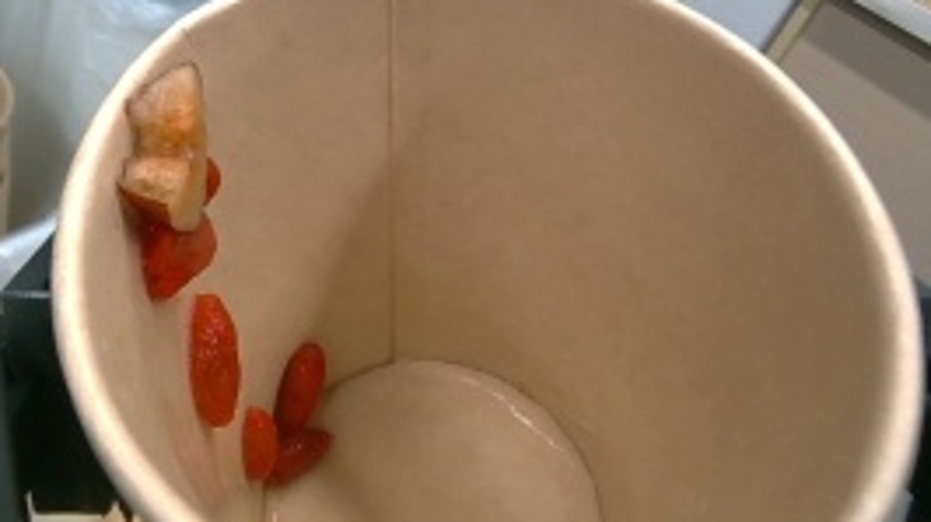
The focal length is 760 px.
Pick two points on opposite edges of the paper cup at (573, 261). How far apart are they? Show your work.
Actual span ≈ 7.8 cm
Edge pixels: (54, 261), (904, 261)
Span in the image = 904 − 54 = 850 px
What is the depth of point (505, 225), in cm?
13.8
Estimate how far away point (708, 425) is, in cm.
9.5
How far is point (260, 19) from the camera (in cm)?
9.5
